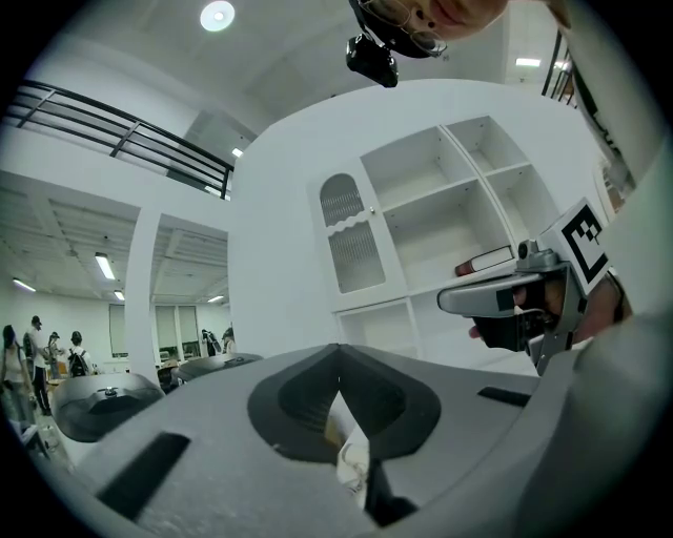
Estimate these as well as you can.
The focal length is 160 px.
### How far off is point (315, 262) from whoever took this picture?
0.993 m

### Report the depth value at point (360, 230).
0.611 m

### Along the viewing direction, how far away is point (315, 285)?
0.973 m

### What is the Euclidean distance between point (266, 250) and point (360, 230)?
0.947 m

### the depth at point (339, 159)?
0.999 m

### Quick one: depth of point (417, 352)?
0.466 m

